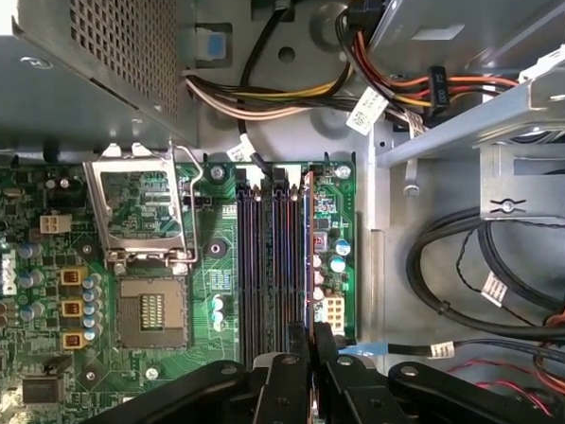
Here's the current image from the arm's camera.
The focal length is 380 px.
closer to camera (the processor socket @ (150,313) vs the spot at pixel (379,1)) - the spot at pixel (379,1)
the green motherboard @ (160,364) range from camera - 0.218 metres
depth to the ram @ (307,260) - 0.209 metres
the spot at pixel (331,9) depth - 0.223 metres
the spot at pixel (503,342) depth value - 0.200 metres
